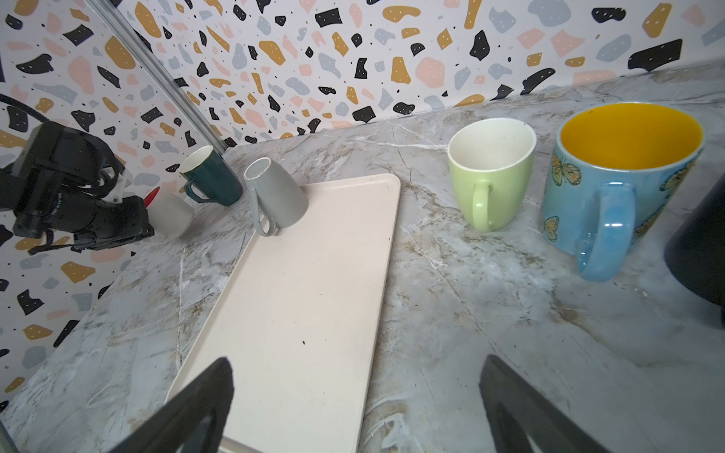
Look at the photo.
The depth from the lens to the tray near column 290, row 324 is 33.9cm.
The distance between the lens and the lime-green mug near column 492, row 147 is 29.6cm.
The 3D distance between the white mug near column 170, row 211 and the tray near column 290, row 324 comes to 37.4cm.
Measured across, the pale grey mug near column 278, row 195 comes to 8.0cm.
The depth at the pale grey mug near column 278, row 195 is 42.3cm.
